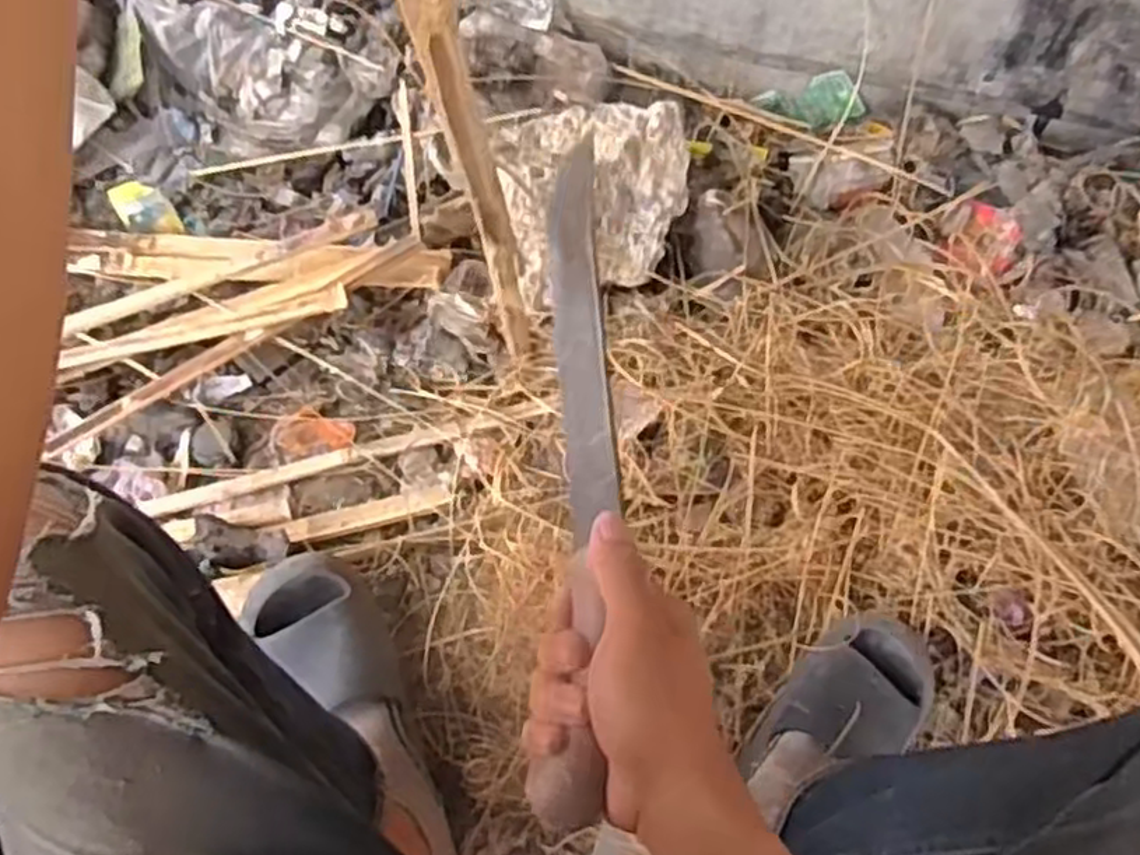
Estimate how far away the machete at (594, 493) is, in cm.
48.3
